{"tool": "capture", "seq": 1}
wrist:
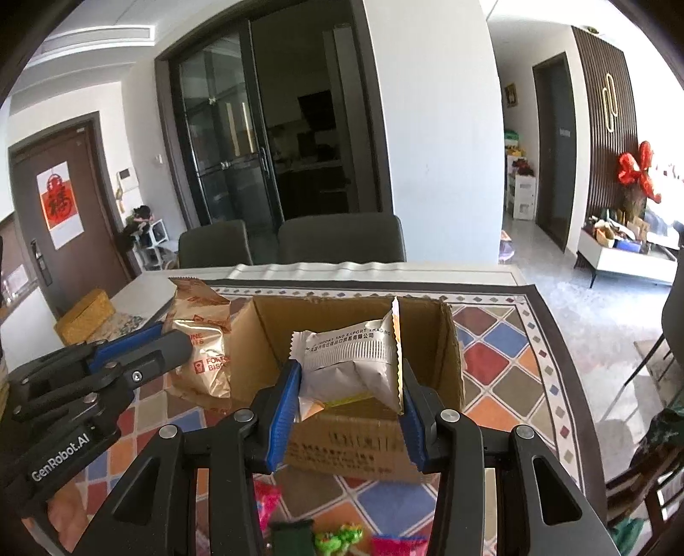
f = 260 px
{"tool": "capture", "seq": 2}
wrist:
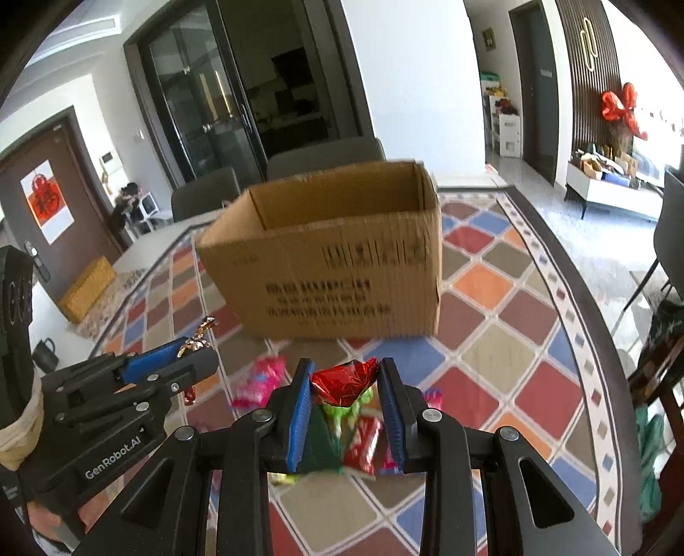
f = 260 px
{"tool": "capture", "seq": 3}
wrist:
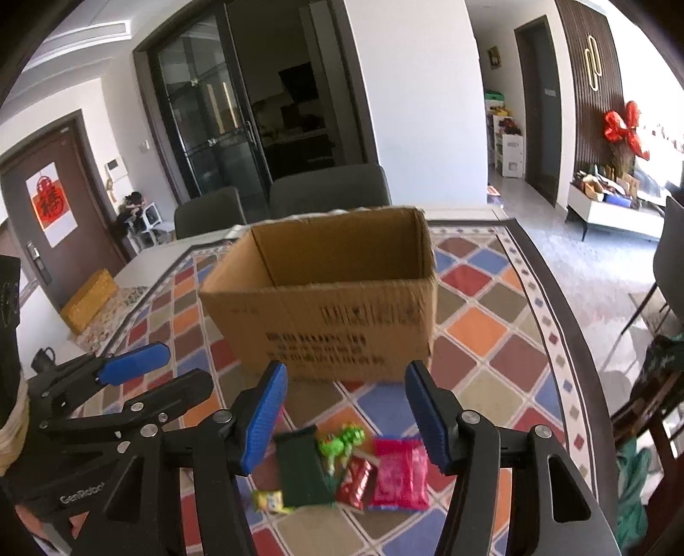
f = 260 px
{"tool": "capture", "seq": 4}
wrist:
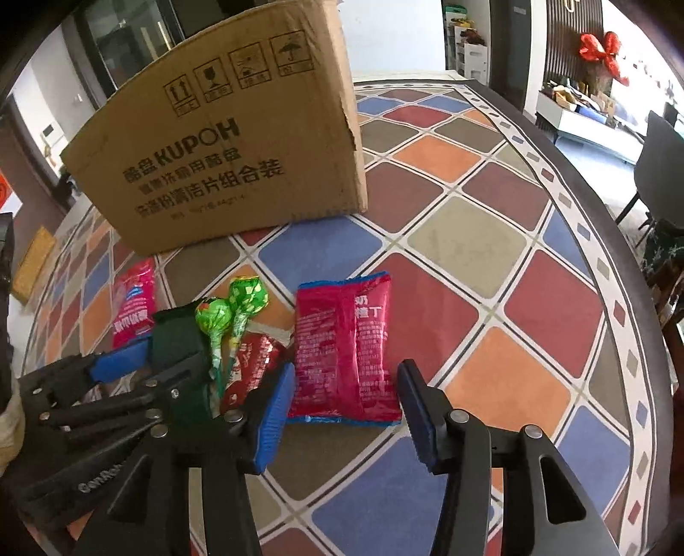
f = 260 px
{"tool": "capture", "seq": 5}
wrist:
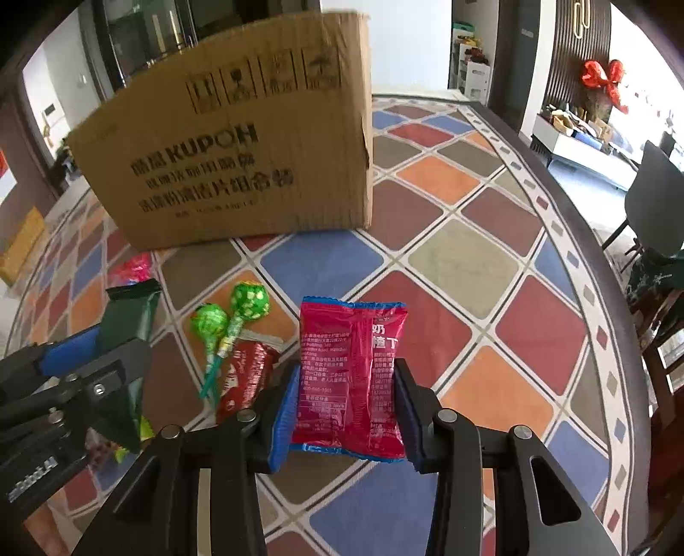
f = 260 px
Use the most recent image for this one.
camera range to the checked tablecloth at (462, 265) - 17.0 centimetres
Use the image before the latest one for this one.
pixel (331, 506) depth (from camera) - 9.6 centimetres
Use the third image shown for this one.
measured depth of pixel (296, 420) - 27.5 centimetres
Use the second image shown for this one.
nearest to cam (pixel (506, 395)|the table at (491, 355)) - pixel (506, 395)
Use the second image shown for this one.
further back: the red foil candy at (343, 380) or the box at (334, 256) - the box
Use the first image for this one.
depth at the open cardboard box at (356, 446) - 17.6 centimetres
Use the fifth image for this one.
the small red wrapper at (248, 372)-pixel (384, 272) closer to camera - the small red wrapper at (248, 372)
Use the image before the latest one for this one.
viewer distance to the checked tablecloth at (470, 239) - 15.8 centimetres
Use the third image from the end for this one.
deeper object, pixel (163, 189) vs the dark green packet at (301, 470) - pixel (163, 189)
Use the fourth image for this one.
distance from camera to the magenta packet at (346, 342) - 12.0 centimetres
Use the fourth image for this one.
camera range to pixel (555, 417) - 9.4 centimetres
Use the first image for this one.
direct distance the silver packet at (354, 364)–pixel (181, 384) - 9.7 centimetres
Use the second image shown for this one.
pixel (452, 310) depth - 29.6 centimetres
